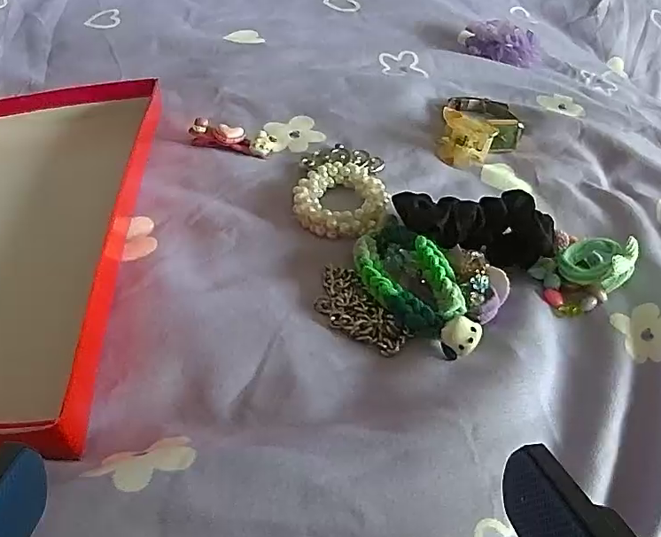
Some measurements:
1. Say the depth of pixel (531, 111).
Pixel (531, 111) sits about 16.4 inches away.
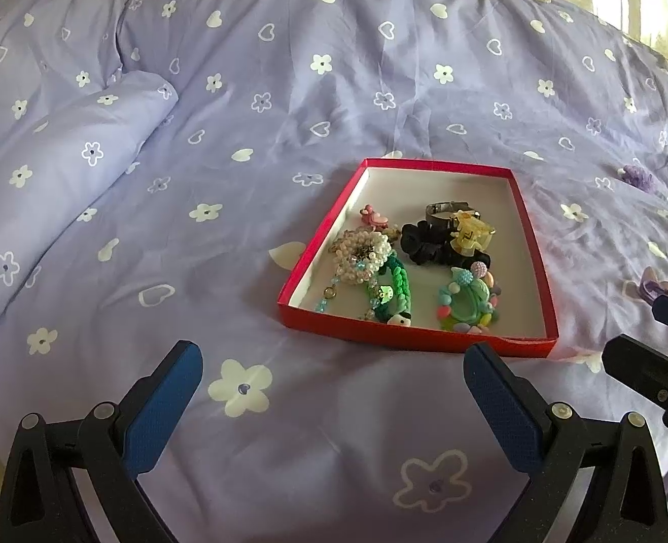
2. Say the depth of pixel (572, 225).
Pixel (572, 225) sits about 12.0 inches away.
